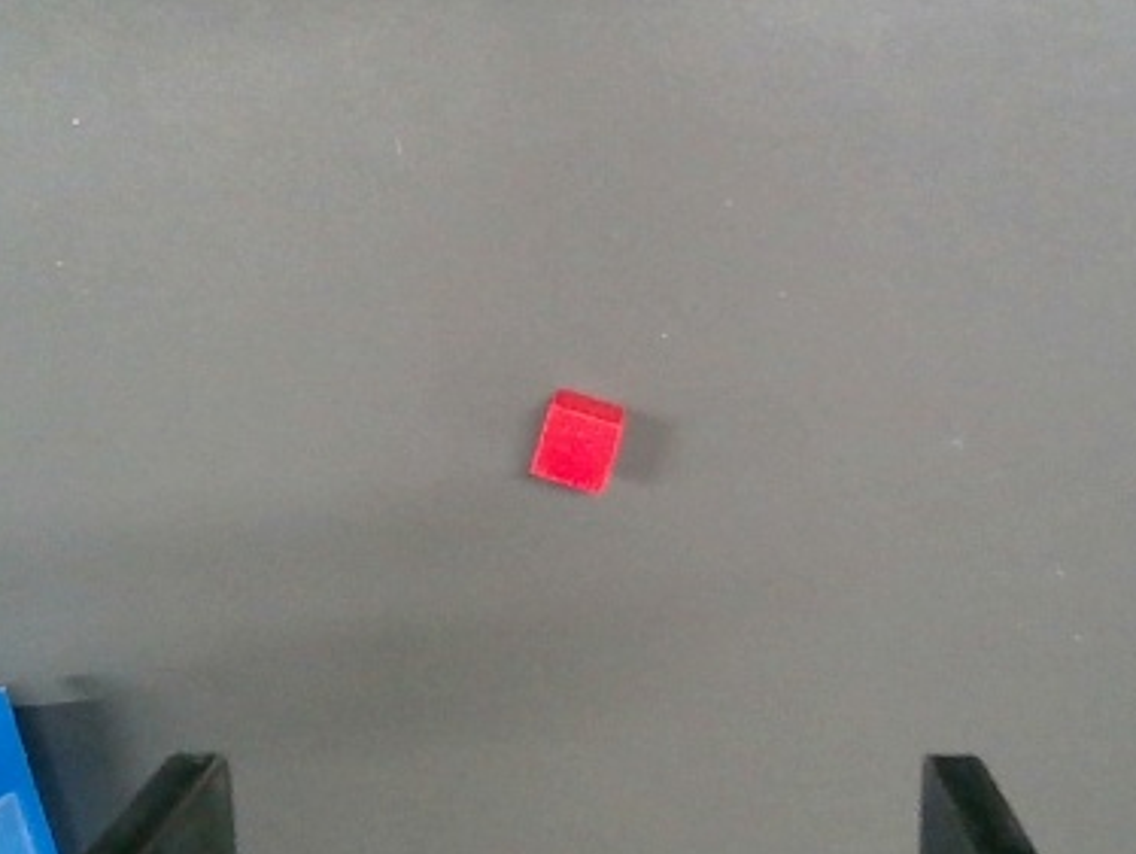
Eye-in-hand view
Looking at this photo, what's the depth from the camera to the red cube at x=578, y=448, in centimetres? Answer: 56.0
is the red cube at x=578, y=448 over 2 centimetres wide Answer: Yes.
